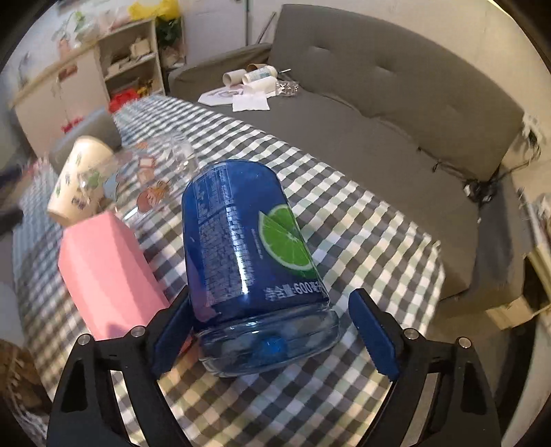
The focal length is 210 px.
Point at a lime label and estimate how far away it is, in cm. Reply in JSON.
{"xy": [247, 261], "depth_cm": 8.2}
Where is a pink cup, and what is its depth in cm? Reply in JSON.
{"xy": [107, 271], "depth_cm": 8.4}
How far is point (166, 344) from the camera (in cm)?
6.8
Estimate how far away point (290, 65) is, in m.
0.78
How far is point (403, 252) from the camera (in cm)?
16.2
